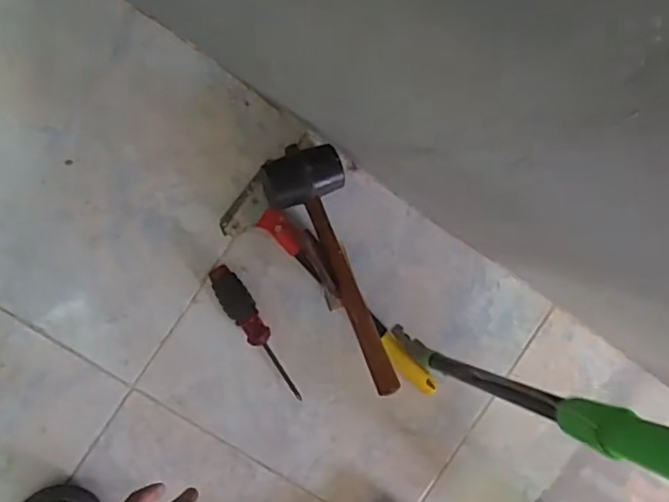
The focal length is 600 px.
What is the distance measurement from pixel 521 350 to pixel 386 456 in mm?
224

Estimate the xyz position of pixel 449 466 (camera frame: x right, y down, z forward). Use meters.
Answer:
(0.150, 0.280, 0.777)

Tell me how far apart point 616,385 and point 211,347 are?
0.539 m

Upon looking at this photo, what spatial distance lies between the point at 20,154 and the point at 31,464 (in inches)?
14.34

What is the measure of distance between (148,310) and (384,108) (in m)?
0.372

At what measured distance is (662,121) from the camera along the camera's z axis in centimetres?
22.8

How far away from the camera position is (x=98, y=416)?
0.710 meters

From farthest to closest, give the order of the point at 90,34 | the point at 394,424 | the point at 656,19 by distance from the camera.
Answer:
the point at 394,424 → the point at 90,34 → the point at 656,19

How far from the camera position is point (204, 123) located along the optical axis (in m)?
0.704

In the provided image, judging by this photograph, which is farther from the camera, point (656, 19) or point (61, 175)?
point (61, 175)

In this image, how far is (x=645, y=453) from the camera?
32.2 centimetres

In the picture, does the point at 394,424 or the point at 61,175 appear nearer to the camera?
the point at 61,175

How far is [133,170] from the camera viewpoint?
0.692 m

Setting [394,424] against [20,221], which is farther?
[394,424]

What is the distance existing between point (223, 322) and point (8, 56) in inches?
15.10

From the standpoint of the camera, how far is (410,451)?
76.5 centimetres

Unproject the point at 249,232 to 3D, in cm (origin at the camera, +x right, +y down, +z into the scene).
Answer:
(-10.0, -2.1, 70.0)

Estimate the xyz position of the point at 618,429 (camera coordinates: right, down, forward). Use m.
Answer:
(0.162, 0.102, 0.340)

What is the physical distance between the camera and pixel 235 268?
70.6 centimetres

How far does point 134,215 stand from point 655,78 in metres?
0.604

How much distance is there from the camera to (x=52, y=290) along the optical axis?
27.35 inches

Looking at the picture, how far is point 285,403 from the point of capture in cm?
73.7

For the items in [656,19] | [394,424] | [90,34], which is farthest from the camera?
[394,424]
